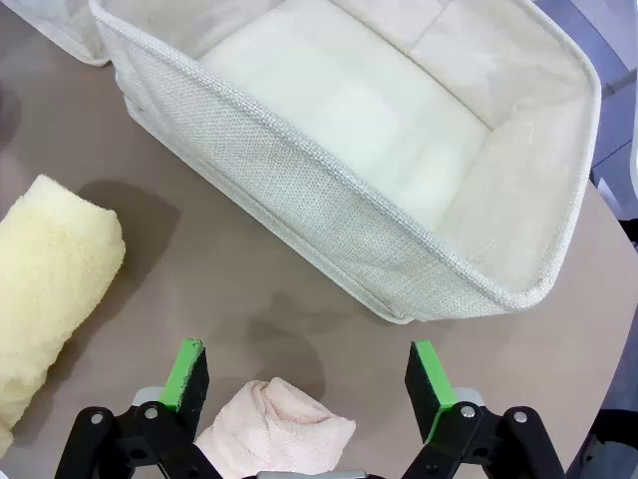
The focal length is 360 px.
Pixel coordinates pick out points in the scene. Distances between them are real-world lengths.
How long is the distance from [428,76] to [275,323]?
0.810 ft

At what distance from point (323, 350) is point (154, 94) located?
0.198m

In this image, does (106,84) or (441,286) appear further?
(106,84)

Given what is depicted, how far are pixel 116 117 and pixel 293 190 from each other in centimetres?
17.7

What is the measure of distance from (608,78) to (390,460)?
7.239 ft

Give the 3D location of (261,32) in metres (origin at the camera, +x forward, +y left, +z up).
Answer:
(0.261, 0.048, 0.179)

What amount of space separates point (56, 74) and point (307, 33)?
0.225 m

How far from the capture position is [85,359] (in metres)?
0.212

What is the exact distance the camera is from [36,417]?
0.196 metres

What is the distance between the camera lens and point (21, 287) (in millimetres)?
149

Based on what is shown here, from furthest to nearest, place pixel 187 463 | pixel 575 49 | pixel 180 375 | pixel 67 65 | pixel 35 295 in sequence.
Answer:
pixel 67 65
pixel 575 49
pixel 35 295
pixel 180 375
pixel 187 463

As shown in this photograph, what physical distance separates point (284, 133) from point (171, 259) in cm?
14.4

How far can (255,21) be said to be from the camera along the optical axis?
0.857 feet

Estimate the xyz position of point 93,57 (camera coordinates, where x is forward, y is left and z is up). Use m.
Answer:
(0.227, 0.188, 0.157)

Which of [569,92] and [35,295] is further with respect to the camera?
[569,92]

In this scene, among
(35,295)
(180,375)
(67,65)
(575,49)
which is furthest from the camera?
(67,65)

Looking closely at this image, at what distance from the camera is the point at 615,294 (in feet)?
1.036

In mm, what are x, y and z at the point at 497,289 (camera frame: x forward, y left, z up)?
(141, -76, -19)

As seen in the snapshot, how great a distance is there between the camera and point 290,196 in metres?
0.174

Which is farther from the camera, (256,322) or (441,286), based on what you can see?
(256,322)

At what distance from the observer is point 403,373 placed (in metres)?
0.256

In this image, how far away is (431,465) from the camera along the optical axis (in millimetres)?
72

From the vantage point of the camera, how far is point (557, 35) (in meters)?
0.201
